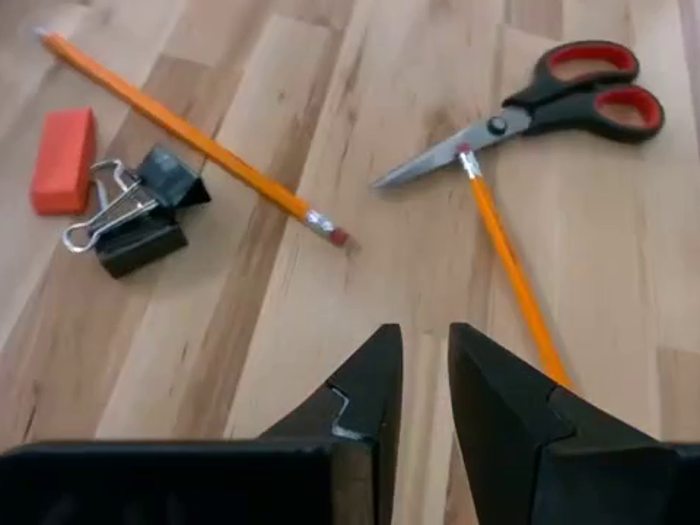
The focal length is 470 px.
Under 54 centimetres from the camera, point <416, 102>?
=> Yes.
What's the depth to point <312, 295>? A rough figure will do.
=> About 20 centimetres.
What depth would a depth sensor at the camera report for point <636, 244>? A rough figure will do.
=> About 23 centimetres.
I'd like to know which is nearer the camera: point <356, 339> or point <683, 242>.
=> Point <356, 339>.
